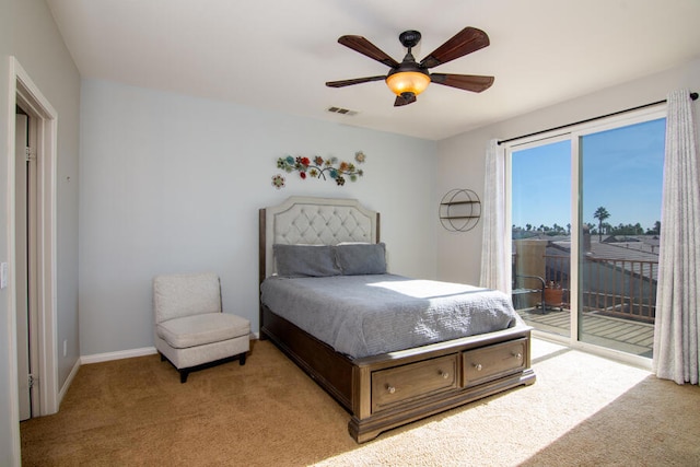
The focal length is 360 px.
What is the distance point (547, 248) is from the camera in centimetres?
424

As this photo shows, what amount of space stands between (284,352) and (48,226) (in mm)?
2104

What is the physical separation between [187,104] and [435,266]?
4.03m

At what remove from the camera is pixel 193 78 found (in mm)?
3396

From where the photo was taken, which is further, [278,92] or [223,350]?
[278,92]

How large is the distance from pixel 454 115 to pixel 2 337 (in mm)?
4438

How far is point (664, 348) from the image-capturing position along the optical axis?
301 centimetres

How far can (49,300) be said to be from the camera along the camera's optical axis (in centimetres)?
239

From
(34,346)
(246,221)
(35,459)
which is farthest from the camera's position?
(246,221)

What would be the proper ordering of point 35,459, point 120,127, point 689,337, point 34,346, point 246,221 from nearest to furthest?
point 35,459 < point 34,346 < point 689,337 < point 120,127 < point 246,221

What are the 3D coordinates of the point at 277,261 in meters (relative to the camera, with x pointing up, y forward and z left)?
(-0.31, 3.93, 0.80)

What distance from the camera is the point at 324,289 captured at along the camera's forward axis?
3.08 metres

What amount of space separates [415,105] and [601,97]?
1857 millimetres

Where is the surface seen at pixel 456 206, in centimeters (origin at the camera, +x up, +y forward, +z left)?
(40, 530, -158)

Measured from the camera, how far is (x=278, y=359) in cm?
347

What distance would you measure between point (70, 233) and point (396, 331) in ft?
9.19

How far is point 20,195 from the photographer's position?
228cm

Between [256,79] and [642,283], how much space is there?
4.18 metres

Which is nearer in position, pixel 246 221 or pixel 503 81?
pixel 503 81

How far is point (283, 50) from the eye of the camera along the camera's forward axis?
9.48 ft

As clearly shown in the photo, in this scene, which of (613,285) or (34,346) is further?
(613,285)

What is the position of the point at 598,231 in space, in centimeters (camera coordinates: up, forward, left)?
(2, 371, -258)

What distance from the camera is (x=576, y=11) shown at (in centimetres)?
237
